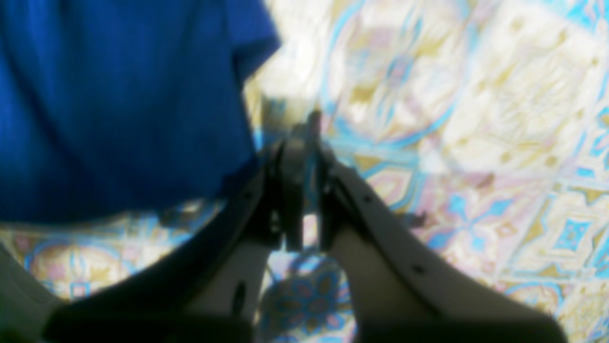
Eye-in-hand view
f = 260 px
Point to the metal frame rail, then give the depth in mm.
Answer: no metal frame rail visible
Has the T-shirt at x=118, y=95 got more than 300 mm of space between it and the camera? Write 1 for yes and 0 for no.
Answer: 0
